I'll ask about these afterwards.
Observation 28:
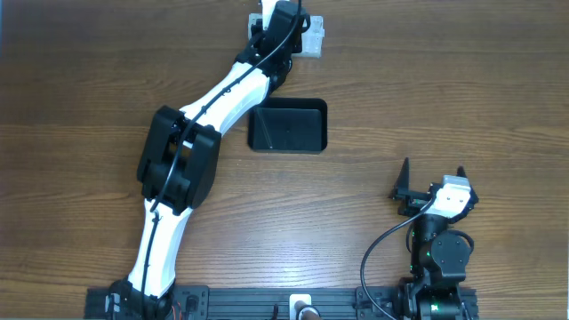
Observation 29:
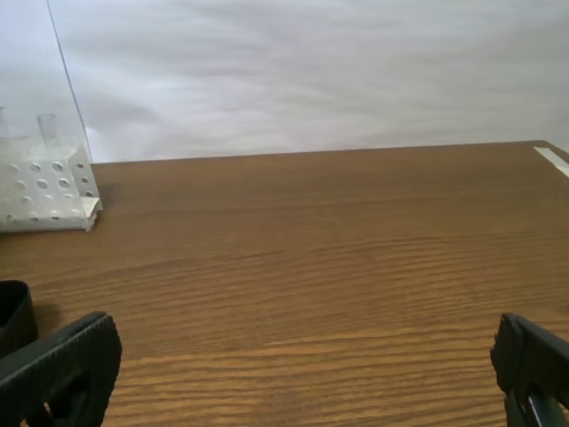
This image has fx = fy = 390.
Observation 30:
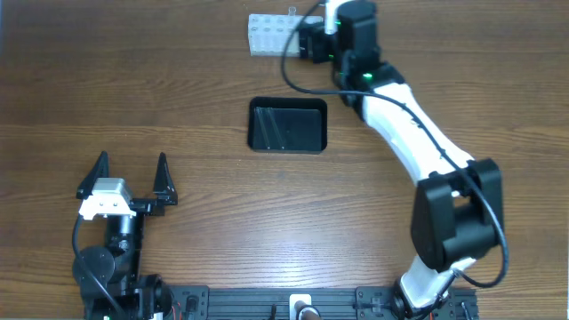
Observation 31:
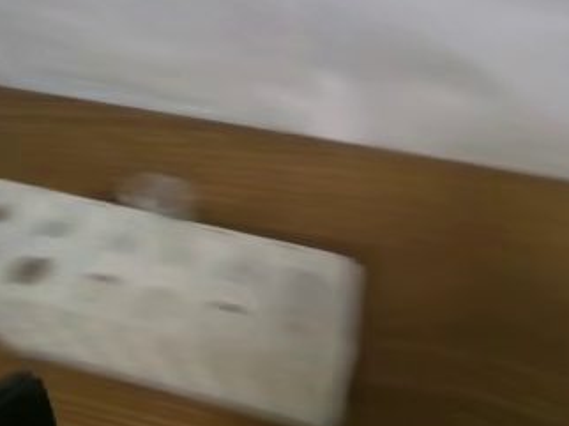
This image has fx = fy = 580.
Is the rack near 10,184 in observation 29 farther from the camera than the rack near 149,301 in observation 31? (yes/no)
Yes
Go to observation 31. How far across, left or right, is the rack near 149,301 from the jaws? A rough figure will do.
Left 84 mm
